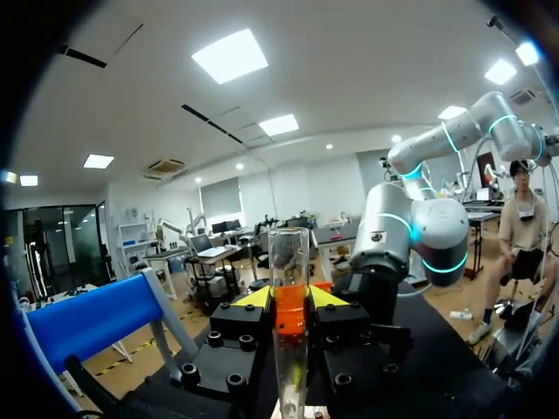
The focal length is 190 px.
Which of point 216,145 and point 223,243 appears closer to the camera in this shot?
point 216,145

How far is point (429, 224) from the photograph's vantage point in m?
0.232

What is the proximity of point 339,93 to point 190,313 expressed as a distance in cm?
362.0

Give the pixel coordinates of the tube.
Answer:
[287,261]

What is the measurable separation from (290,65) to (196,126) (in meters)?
1.656

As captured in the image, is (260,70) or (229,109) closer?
(260,70)

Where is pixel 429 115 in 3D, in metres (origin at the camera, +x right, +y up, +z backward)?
(2.931, 2.154, -2.583)

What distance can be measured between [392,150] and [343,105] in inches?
99.85

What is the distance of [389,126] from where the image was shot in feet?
10.549

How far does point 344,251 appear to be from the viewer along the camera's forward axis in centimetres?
365.1

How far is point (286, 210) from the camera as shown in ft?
17.524

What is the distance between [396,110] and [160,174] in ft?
17.364

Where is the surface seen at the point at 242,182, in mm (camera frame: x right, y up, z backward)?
(-1440, 1136, -5560)

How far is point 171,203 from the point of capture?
15.574 feet

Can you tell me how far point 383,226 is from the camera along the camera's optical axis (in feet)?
0.849

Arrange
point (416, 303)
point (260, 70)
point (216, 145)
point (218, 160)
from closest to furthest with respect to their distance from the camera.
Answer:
point (416, 303)
point (260, 70)
point (216, 145)
point (218, 160)

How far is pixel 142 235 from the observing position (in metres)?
3.589

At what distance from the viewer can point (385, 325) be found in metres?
0.171
